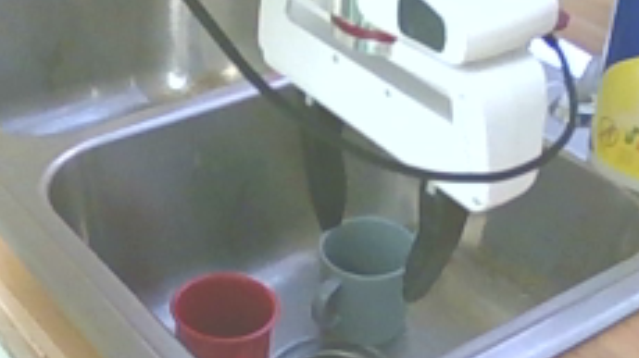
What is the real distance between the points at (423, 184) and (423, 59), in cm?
8.4
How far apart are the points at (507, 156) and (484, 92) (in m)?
0.037
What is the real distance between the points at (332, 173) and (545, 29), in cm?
19.0
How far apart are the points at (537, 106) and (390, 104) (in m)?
0.081
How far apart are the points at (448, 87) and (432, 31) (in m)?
0.039
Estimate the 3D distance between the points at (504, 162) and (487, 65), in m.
0.048
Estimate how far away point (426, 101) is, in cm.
53.9
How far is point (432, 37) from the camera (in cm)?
49.5
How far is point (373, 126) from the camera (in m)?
0.583
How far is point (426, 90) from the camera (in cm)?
53.9
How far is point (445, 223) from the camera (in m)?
0.586
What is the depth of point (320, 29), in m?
0.599
